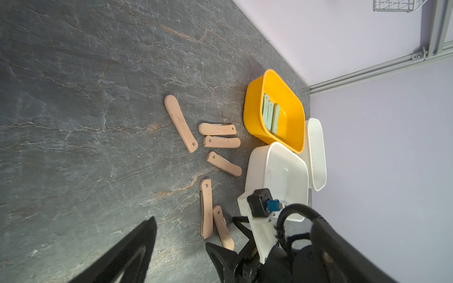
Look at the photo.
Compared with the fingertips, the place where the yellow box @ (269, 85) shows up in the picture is higher.
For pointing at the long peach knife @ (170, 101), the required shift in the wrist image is up.
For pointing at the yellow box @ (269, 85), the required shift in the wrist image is up.
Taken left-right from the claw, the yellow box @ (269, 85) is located 11.6 cm to the right.
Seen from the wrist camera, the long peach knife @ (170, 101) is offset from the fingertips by 9.6 cm to the left.
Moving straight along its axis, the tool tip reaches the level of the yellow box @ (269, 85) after 40.0 cm.
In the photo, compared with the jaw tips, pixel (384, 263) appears lower.
